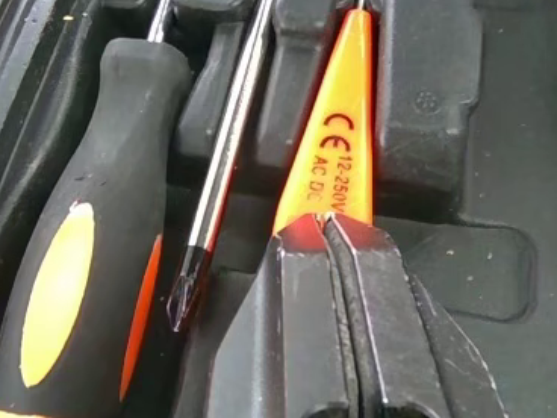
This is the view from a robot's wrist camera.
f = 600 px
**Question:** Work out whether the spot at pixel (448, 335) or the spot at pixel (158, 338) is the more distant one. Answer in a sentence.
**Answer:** Comparing the spot at pixel (158, 338) and the spot at pixel (448, 335), the more distant object is the spot at pixel (158, 338).

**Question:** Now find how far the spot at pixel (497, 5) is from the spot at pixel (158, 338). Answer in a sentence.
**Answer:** The direct distance between the spot at pixel (158, 338) and the spot at pixel (497, 5) works out to 10.7 centimetres.

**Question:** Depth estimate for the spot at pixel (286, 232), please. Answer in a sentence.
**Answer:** The spot at pixel (286, 232) has a depth from the camera of 11.2 centimetres.

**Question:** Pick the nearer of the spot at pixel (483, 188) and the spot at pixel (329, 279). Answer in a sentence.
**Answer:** Measured from the camera, the closer of the spot at pixel (483, 188) and the spot at pixel (329, 279) is the spot at pixel (329, 279).

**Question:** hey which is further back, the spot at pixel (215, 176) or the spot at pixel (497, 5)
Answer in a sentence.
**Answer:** Looking at the spot at pixel (215, 176) and the spot at pixel (497, 5), the one further back is the spot at pixel (497, 5).

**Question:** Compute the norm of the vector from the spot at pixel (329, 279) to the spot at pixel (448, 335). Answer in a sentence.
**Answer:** Measured point to point, the spot at pixel (329, 279) and the spot at pixel (448, 335) are 2.0 centimetres apart.

